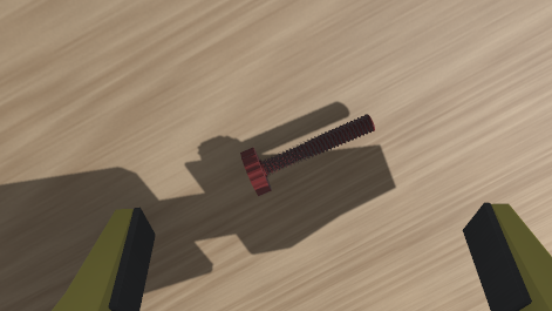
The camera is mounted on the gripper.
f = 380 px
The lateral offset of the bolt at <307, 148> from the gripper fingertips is 0.1cm to the left.
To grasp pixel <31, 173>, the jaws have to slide left.
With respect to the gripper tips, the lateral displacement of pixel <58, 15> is 6.4cm to the left.
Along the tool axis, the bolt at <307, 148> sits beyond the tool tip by 1.4cm.
